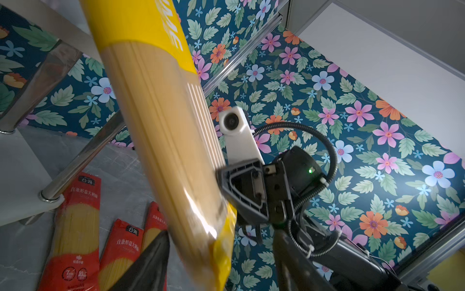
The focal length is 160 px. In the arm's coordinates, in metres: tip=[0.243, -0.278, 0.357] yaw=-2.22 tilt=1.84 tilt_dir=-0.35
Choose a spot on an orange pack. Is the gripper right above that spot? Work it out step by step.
Orange pack: at (71, 267)
Where the gripper would land: (212, 250)
Gap right in the image ≈ -0.065 m
Gap up in the image ≈ 0.187 m (measured parallel to the ground, though from here the point appears below the landing spot)
Image right, in the arm's axes = (cos(yaw), sin(yaw)) = (cos(-2.22), sin(-2.22)) = (-0.605, -0.797)
Image up, in the arm's axes = (-sin(yaw), cos(yaw)) = (0.797, -0.605)
Move = gap right × image right + gap up × image up = -0.065 × (-0.605, -0.797) + 0.187 × (0.797, -0.605) = (0.188, -0.061) m
Goal = tip + move = (0.243, -0.278) + (0.188, -0.061) = (0.431, -0.339) m
Length of the move = √(0.188² + (-0.061)²) = 0.198 m
Lined up (within 0.02 m)? 0.198 ≥ 0.02, so no
